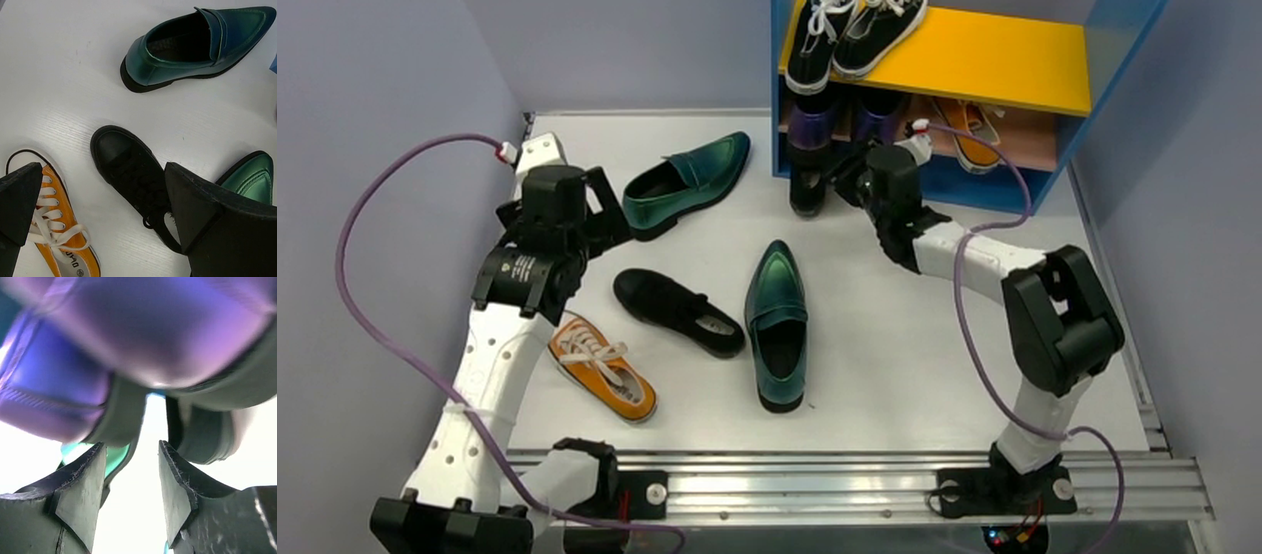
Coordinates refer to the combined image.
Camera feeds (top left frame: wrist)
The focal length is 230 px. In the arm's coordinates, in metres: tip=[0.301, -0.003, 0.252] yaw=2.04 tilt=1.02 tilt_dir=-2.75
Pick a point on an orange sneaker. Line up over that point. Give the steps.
Orange sneaker: pixel (61, 231)
Where the gripper would land: (91, 169)
Offset right in the image ≈ -0.042 m
Offset up in the image ≈ -0.085 m
Image right, in the arm's axes = (cos(yaw), sin(yaw)) = (cos(2.04), sin(2.04)) = (-0.452, 0.892)
Image up, in the arm's axes = (-sin(yaw), cos(yaw)) = (-0.892, -0.452)
Move = offset right × image right + offset up × image up = -0.042 × (-0.452, 0.892) + (-0.085) × (-0.892, -0.452) = (0.095, 0.001) m
Goal = tip + move = (0.301, -0.003) + (0.095, 0.001) = (0.396, -0.002) m
Length of the move = √(0.095² + 0.001²) = 0.095 m
Lined up to begin with (within 0.02 m)? 0.095 ≥ 0.02, so no
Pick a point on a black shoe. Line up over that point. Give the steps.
Black shoe: pixel (127, 167)
Where the gripper would land: (91, 169)
Offset right in the image ≈ 0.054 m
Offset up in the image ≈ 0.002 m
Image right, in the arm's axes = (cos(yaw), sin(yaw)) = (cos(2.04), sin(2.04)) = (-0.452, 0.892)
Image up, in the arm's axes = (-sin(yaw), cos(yaw)) = (-0.892, -0.452)
Move = offset right × image right + offset up × image up = 0.054 × (-0.452, 0.892) + 0.002 × (-0.892, -0.452) = (-0.026, 0.047) m
Goal = tip + move = (0.301, -0.003) + (-0.026, 0.047) = (0.275, 0.044) m
Length of the move = √((-0.026)² + 0.047²) = 0.054 m
Lined up to begin with (within 0.02 m)? 0.054 ≥ 0.02, so no
